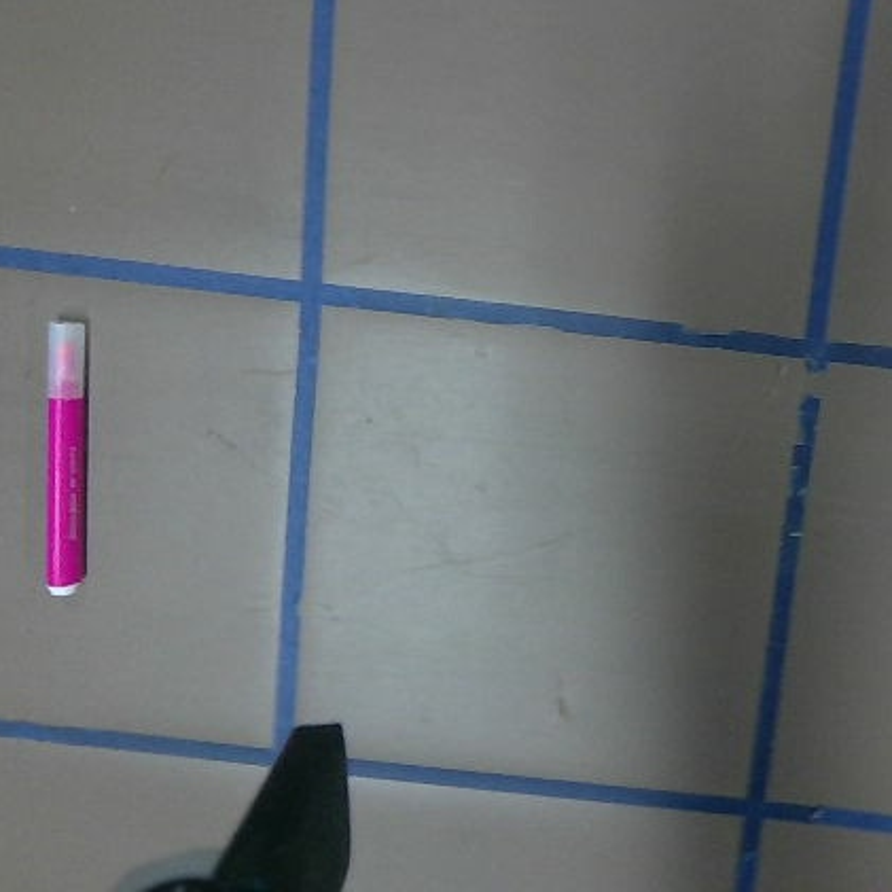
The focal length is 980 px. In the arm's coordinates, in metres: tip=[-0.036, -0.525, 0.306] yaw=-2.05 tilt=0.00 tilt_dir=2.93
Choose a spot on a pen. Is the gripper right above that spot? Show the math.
Pen: at (66, 409)
Where the gripper would land: (595, 429)
Offset right in the picture ≈ -0.252 m
Offset up in the picture ≈ 0.014 m
Picture right, in the arm's axes = (cos(yaw), sin(yaw)) = (cos(-2.05), sin(-2.05)) = (-0.461, -0.887)
Picture up, in the arm's axes = (-sin(yaw), cos(yaw)) = (0.887, -0.461)
Move = offset right · picture right + offset up · picture up = -0.252 · (-0.461, -0.887) + 0.014 · (0.887, -0.461) = (0.129, 0.217) m
Goal = tip + move = (-0.036, -0.525) + (0.129, 0.217) = (0.093, -0.308) m
Distance to move = √(0.129² + 0.217²) = 0.252 m
Lined up (within 0.02 m)? 0.252 ≥ 0.02, so no
